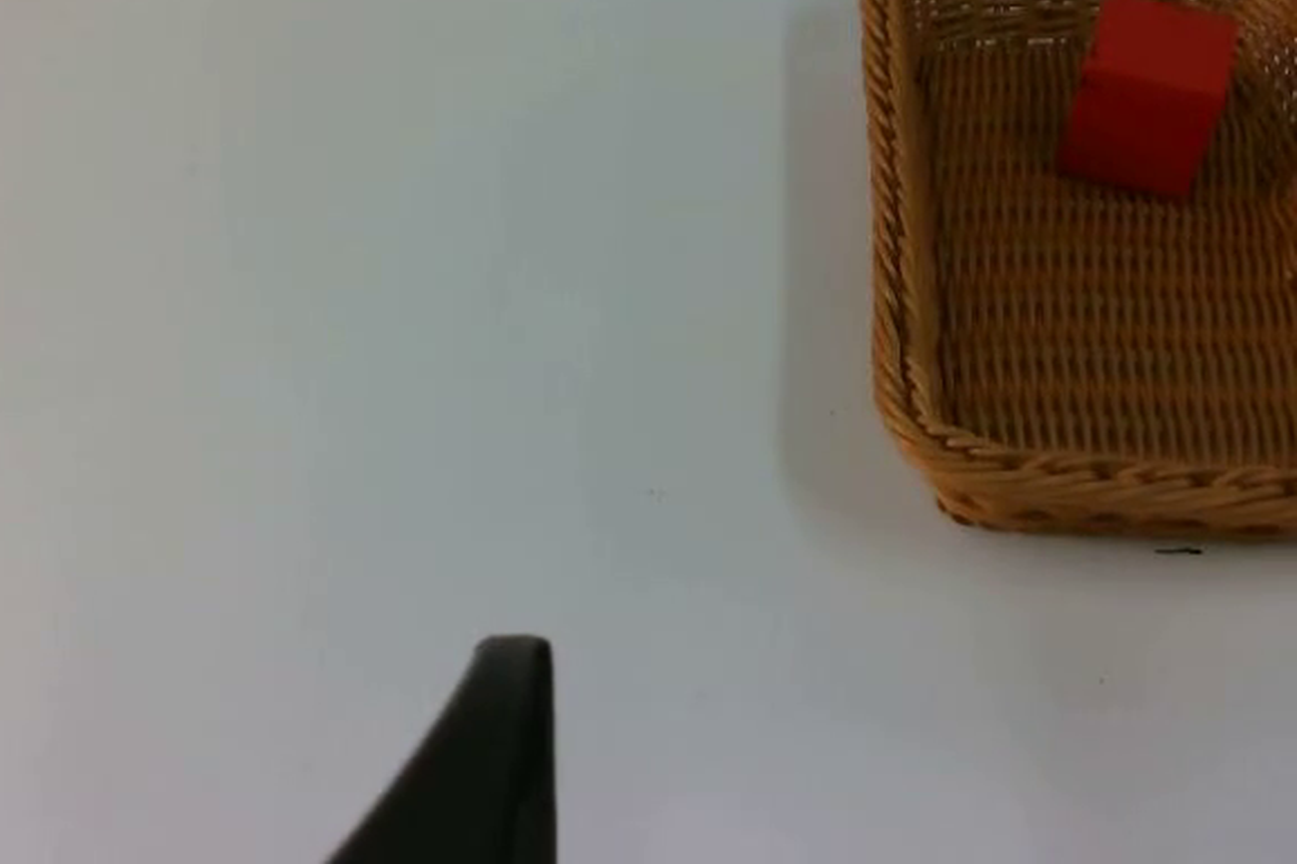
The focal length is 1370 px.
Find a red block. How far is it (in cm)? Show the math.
Location: (1158, 61)
Endpoints: (1124, 186), (1176, 5)
Apparent size = sqrt((1176 - 1124)**2 + (186 - 5)**2) = 188 px
True size ~ 6.7 cm
Depth = focal length * true size / apparent size = 1370 * 6.7 / 188 = 48.8 cm
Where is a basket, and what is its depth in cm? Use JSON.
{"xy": [1084, 346], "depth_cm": 48.2}
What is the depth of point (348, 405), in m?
0.497
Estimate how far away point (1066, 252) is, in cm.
50.8
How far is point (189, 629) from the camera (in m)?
0.443
